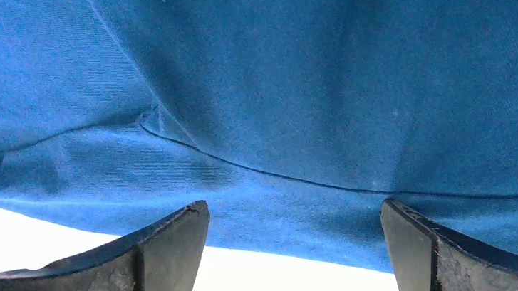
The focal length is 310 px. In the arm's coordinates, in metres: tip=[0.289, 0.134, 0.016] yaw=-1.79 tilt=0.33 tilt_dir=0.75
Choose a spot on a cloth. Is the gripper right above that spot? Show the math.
Cloth: at (348, 88)
Spot straight below the gripper: (300, 193)
Offset right in the image ~ 0.019 m
Offset up in the image ~ 0.060 m
Image right, in the arm's axes = (cos(yaw), sin(yaw)) = (cos(-1.79), sin(-1.79)) = (-0.217, -0.976)
Image up, in the arm's axes = (-sin(yaw), cos(yaw)) = (0.976, -0.217)
Move = offset right * image right + offset up * image up = 0.019 * (-0.217, -0.976) + 0.060 * (0.976, -0.217) = (0.054, -0.032) m
Goal = tip + move = (0.289, 0.134) + (0.054, -0.032) = (0.343, 0.102) m
Length of the move = sqrt(0.054**2 + (-0.032)**2) = 0.063 m
Lined up (within 0.02 m)? 0.063 >= 0.02, so no
